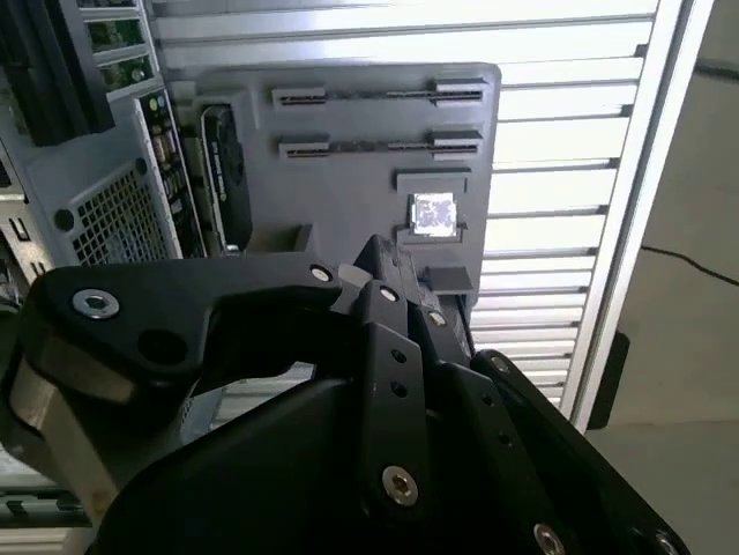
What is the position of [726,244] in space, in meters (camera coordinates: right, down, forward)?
(1.052, -0.095, 1.326)

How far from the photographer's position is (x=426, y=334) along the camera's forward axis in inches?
4.47

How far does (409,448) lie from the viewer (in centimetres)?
7.1

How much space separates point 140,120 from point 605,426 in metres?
1.92

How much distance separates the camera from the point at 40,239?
0.656 ft

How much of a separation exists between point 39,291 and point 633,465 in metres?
2.04

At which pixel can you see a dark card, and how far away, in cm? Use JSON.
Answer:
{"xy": [218, 163], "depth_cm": 27.9}

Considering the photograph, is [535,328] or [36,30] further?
[535,328]

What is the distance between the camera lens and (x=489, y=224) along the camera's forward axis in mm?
384

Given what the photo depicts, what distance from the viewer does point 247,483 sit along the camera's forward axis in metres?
0.06

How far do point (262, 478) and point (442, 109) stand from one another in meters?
0.31

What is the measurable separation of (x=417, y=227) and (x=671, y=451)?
1867 mm

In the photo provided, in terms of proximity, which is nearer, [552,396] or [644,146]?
[644,146]

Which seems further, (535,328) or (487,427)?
(535,328)

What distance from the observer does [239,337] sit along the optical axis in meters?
0.10

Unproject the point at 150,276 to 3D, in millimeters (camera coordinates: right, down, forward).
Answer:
(-39, 0, 81)

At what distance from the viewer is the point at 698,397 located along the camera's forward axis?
5.405 ft

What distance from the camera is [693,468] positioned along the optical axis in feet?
5.37
